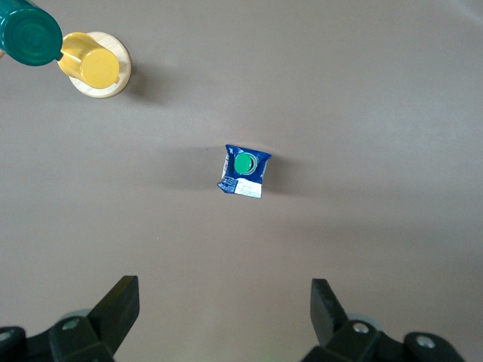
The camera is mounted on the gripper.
1. how far left right up down to get on the yellow cup at pixel [86, 60]
In millimeters, please.
left: 234; up: 228
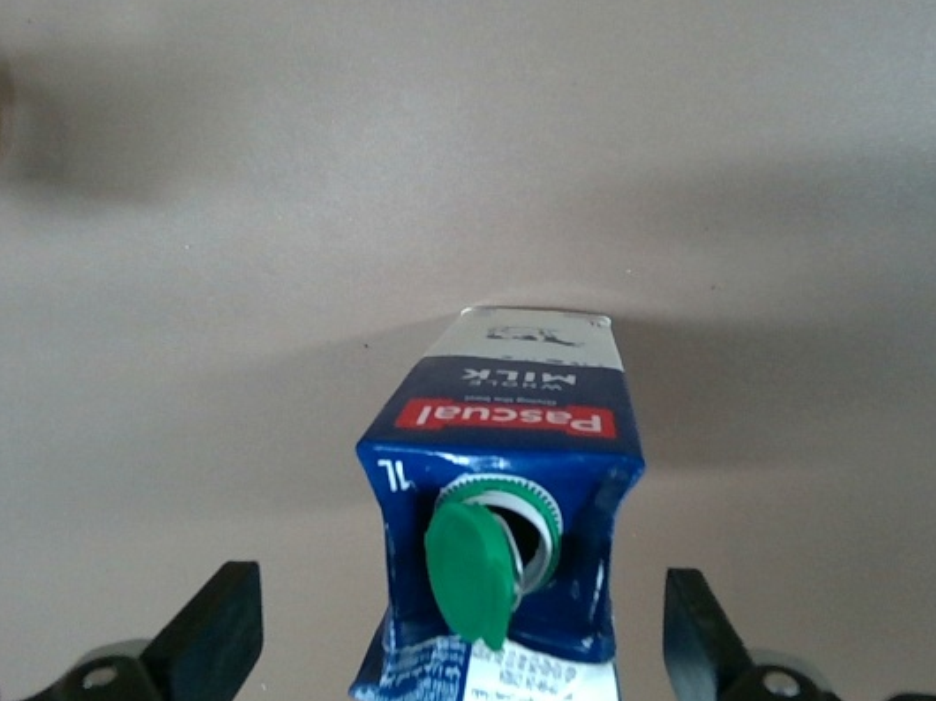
2. how far left right up down to get on the Pascal whole milk carton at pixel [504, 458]
In millimeters, please.
right: 10; up: 36
